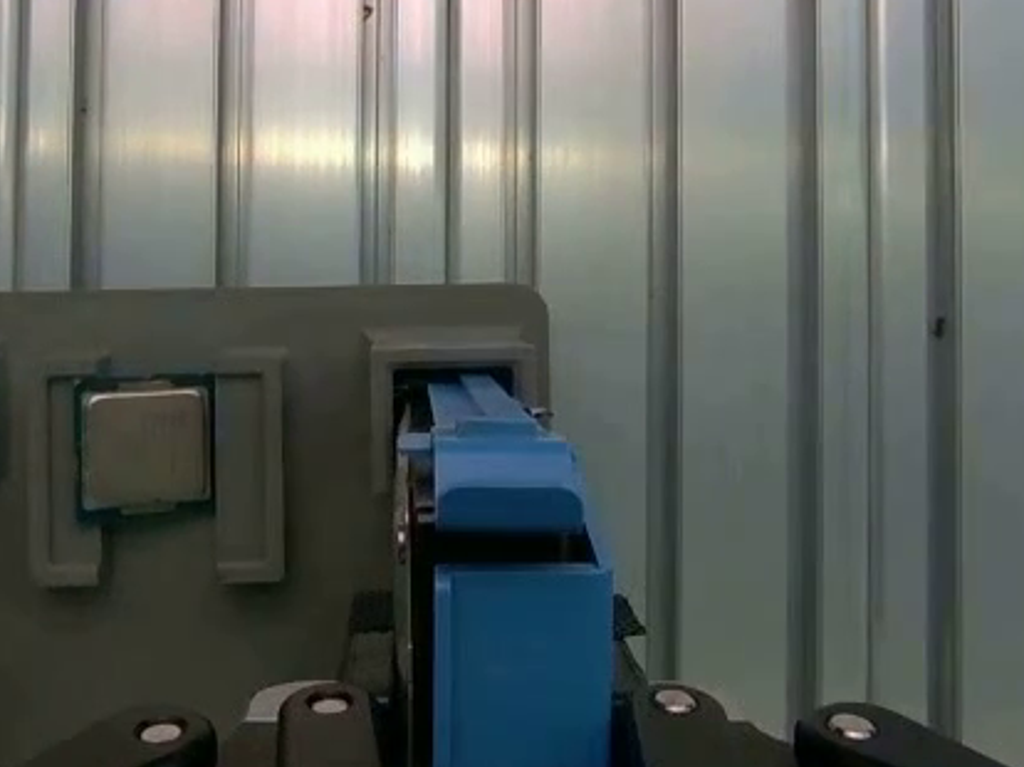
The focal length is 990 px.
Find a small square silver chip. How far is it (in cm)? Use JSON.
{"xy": [144, 431], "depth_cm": 25.3}
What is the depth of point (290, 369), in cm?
26.2
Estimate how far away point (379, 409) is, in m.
0.23
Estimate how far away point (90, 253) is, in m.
0.27
